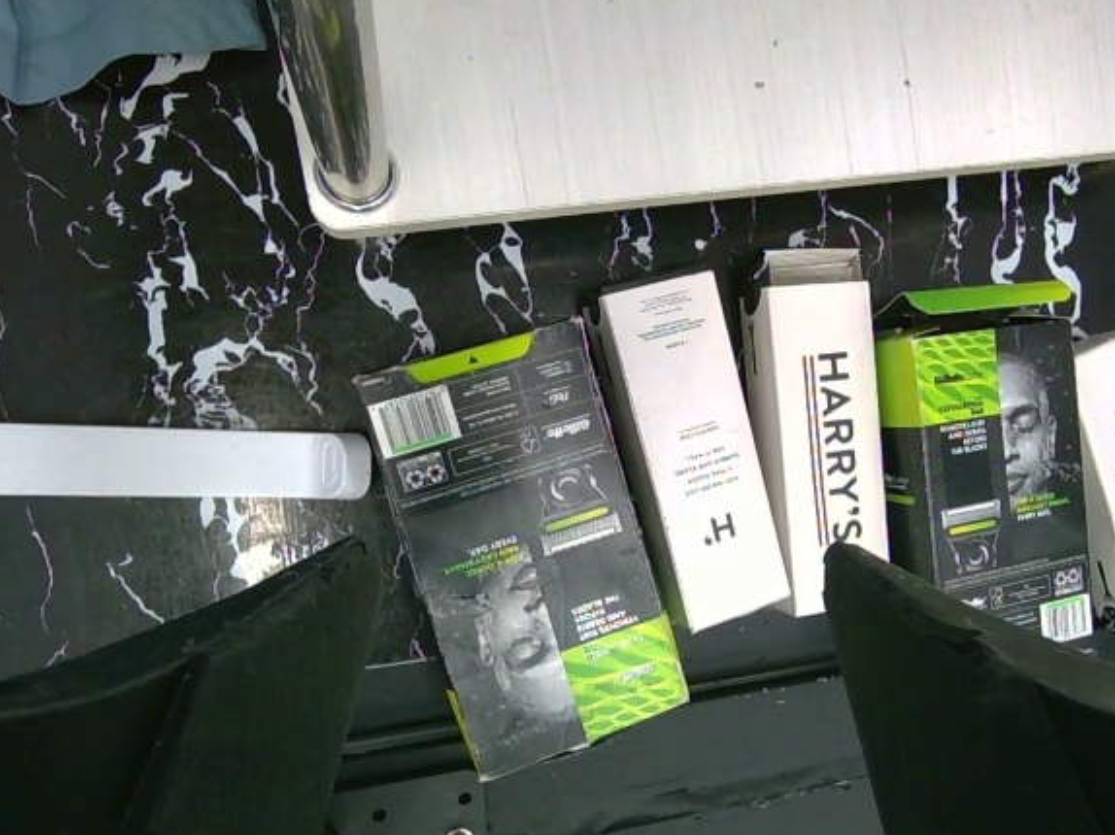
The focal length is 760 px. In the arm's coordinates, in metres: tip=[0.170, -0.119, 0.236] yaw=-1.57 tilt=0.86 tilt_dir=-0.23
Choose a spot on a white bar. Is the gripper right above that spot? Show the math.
White bar: at (37, 459)
Spot straight below the gripper: (502, 493)
Offset right in the picture ≈ -0.184 m
Offset up in the picture ≈ 0.013 m
Picture right, in the arm's axes = (cos(yaw), sin(yaw)) = (cos(-1.57), sin(-1.57)) = (0.001, -1.000)
Picture up, in the arm's axes = (-sin(yaw), cos(yaw)) = (1.000, 0.001)
Move = offset right × picture right + offset up × picture up = -0.184 × (0.001, -1.000) + 0.013 × (1.000, 0.001) = (0.013, 0.184) m
Goal = tip + move = (0.170, -0.119) + (0.013, 0.184) = (0.183, 0.065) m
Distance to move = √(0.013² + 0.184²) = 0.184 m
Lined up (within 0.02 m)? 0.184 ≥ 0.02, so no
